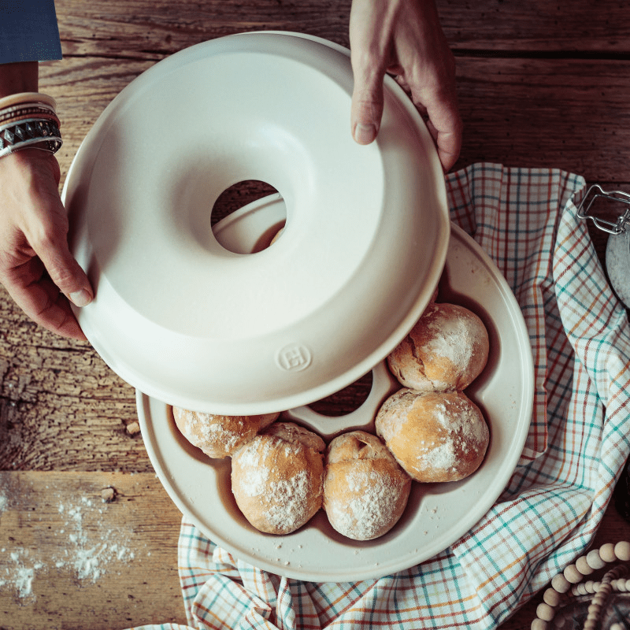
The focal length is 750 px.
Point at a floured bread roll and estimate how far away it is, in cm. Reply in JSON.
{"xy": [279, 478], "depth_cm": 62.9}
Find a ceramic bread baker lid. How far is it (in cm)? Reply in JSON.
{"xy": [284, 284], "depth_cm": 55.4}
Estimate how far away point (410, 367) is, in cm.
65.4
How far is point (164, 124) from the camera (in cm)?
58.1
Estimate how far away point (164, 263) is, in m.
0.569
